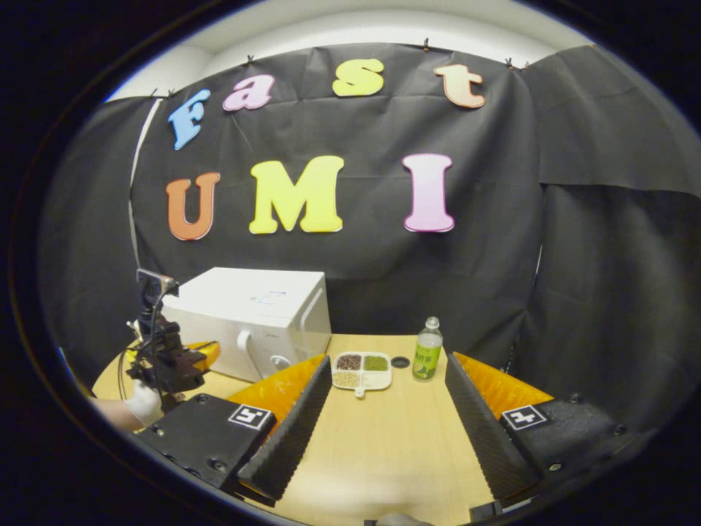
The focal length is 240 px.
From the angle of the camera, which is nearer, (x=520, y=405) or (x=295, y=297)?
(x=520, y=405)

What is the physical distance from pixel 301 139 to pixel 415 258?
645 mm

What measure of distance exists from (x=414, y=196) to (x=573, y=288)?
2.106 ft

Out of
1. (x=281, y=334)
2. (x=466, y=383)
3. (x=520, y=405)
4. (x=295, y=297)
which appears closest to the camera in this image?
(x=520, y=405)

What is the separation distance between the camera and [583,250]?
0.44 meters

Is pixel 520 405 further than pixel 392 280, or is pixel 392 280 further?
pixel 392 280

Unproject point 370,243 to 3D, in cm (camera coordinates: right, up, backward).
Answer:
(6.8, 7.5, -79.5)

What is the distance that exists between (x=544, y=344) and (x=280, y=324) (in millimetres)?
883

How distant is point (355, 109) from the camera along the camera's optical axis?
685mm

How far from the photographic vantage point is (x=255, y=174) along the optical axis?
0.79m

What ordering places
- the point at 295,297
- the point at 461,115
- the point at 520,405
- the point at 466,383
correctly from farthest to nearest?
the point at 461,115, the point at 295,297, the point at 466,383, the point at 520,405

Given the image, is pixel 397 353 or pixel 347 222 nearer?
pixel 397 353

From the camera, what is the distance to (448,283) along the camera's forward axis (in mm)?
777

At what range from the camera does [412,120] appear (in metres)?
0.66

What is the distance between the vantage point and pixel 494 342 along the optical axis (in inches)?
31.49

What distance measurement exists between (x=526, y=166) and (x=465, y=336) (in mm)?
784

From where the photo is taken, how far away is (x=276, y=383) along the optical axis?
4.28 inches

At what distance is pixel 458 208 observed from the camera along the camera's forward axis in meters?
0.70

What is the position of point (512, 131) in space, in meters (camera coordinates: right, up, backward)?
(0.565, 0.561, -0.569)

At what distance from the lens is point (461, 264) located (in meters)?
0.76

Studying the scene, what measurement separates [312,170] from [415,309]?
685mm

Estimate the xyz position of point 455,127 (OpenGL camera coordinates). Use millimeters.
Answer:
(342, 542, -627)

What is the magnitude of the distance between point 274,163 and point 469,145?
69.2cm
